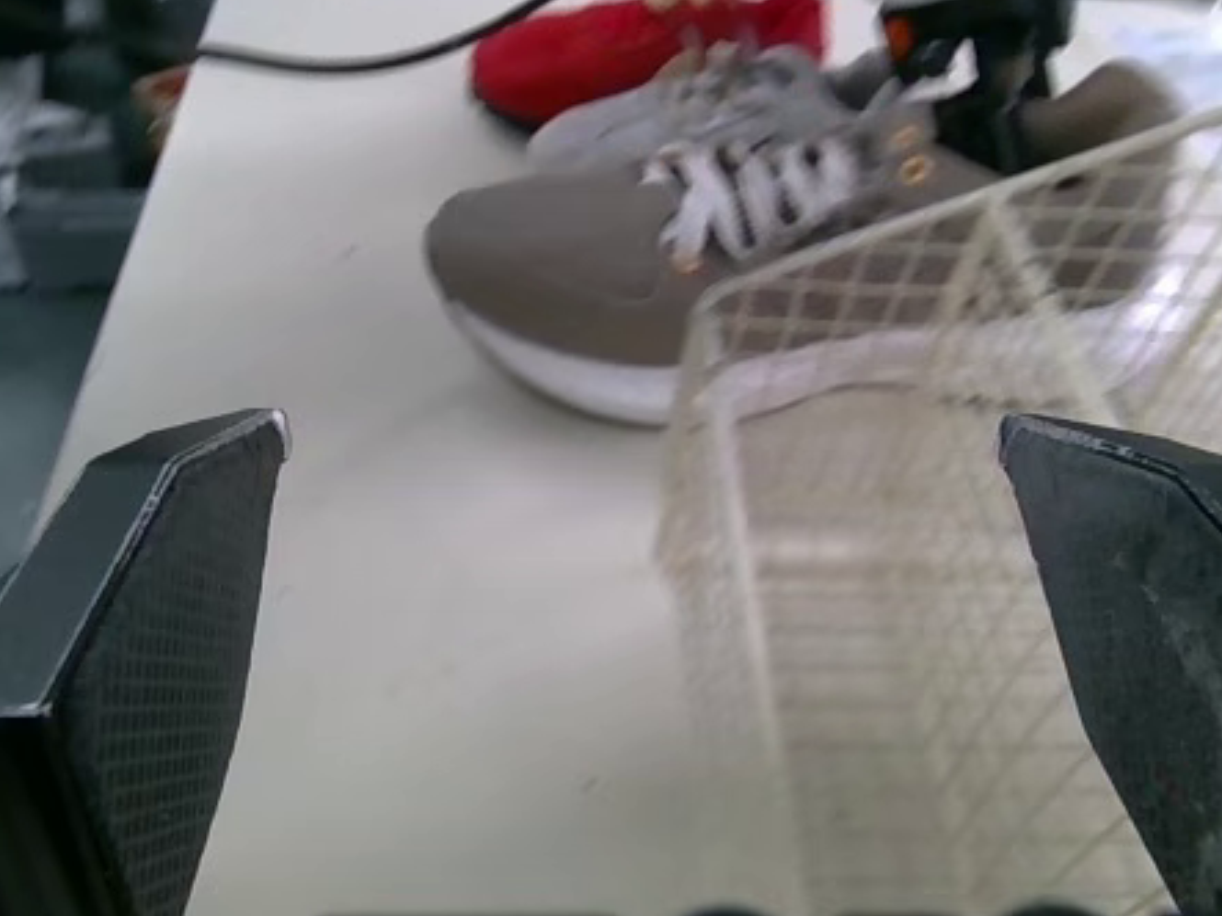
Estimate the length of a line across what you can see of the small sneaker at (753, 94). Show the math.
Real size ≈ 13.1 cm
Opposite edges: (551, 123), (889, 75)
Size in the image = √((889 - 551)² + (123 - 75)²) = 341 px
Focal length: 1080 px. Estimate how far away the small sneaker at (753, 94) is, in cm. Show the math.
Distance = focal length · real size / size in the image = 1080 · 13.1 / 341 = 41.5 cm
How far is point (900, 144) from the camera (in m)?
0.336
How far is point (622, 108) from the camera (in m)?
0.414
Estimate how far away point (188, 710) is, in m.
0.076
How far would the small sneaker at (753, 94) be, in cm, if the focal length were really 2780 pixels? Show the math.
Distance = focal length · real size / size in the image = 2780 · 13.1 / 341 = 106.8 cm
